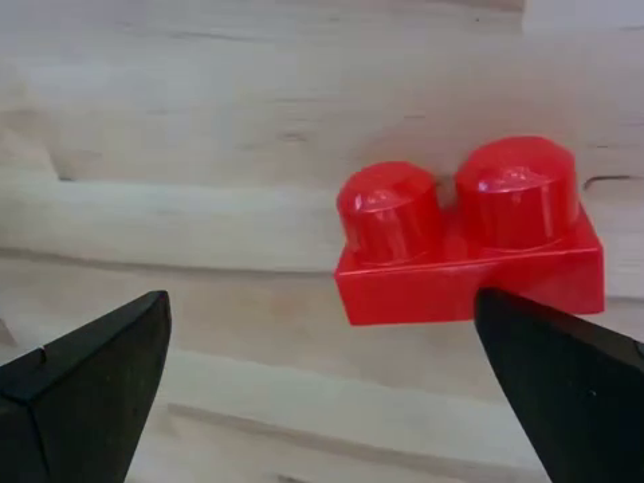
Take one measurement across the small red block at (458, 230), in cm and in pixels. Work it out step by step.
Actual size ≈ 6.0 cm
Endpoints: (345, 237), (590, 223)
Apparent size = √((590 - 345)² + (237 - 223)²) = 245 px
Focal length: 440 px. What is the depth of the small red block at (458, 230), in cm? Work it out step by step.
Depth = focal length · actual size / apparent size = 440 · 6.0 / 245 = 10.8 cm
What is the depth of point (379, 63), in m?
0.12
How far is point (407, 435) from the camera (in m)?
0.19
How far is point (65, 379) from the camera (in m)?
0.06
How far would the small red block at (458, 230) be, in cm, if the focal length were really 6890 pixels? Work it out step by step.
Depth = focal length · actual size / apparent size = 6890 · 6.0 / 245 = 168.7 cm
